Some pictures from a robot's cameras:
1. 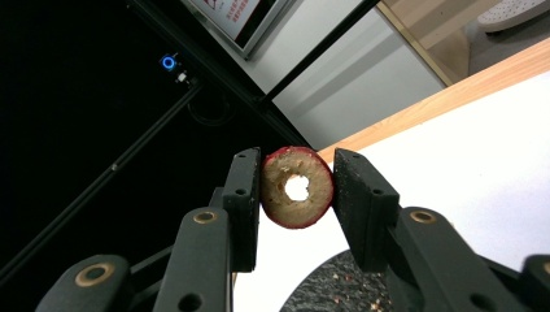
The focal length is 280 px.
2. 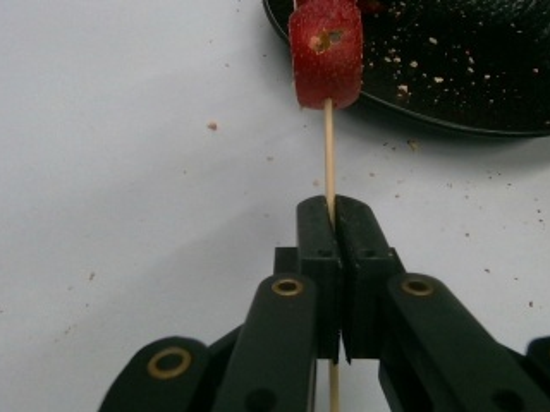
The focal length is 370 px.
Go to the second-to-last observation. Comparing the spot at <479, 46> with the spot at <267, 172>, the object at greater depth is the spot at <479, 46>.
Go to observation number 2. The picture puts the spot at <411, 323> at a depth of 60 mm.
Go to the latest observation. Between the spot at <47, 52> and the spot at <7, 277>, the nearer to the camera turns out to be the spot at <7, 277>.
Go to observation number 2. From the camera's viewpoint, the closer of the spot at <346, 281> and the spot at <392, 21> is the spot at <346, 281>.
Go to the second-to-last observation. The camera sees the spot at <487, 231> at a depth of 204 mm.
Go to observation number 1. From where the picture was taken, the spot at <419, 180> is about 298 mm away.
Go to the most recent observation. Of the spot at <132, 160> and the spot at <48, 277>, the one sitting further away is the spot at <132, 160>.
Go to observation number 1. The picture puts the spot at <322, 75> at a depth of 1620 mm.
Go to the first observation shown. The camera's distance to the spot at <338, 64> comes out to 1539 mm.
